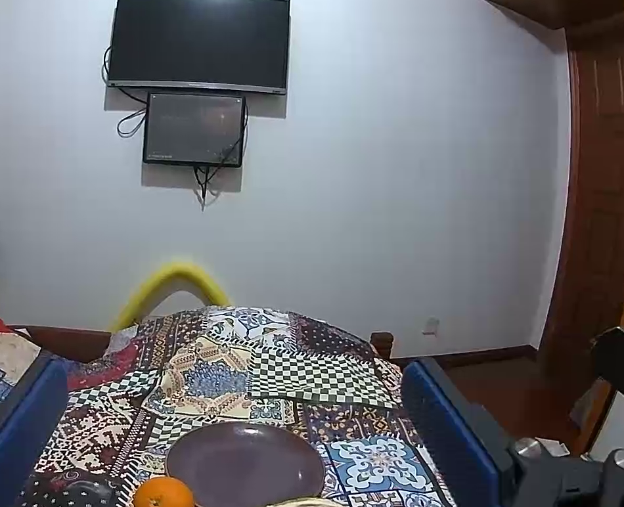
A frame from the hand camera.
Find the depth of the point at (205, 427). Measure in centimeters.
Looks like 50.7 centimeters.
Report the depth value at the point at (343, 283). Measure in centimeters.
Maybe 185.9 centimeters.
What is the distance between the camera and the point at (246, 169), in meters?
About 1.633 meters.
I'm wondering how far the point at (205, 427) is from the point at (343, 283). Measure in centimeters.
approx 138.7 centimeters
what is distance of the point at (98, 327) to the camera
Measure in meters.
Estimated at 1.590 meters.
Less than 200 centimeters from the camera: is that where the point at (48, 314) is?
Yes.
